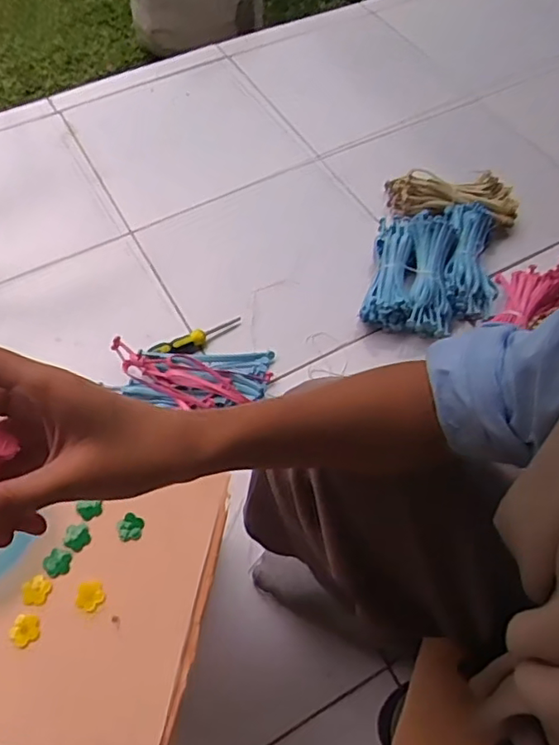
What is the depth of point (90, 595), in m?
0.489
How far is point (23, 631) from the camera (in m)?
0.475
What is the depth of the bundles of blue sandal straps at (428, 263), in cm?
93.1
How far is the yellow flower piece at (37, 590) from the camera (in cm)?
49.2
